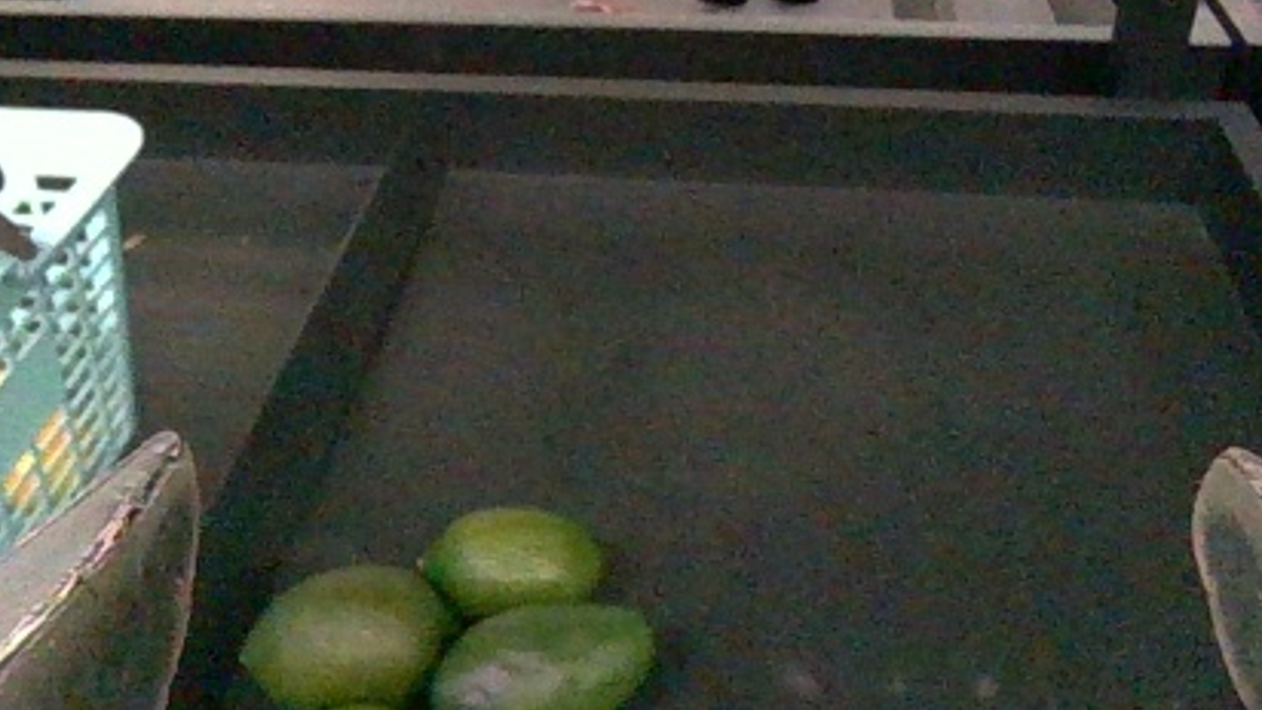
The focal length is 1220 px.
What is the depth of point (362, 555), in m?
0.623
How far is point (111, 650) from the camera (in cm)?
8.4
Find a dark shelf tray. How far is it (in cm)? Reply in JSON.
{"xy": [883, 374], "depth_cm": 73.0}
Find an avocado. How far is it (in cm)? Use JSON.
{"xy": [537, 674], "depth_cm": 51.3}
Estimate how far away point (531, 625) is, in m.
0.533
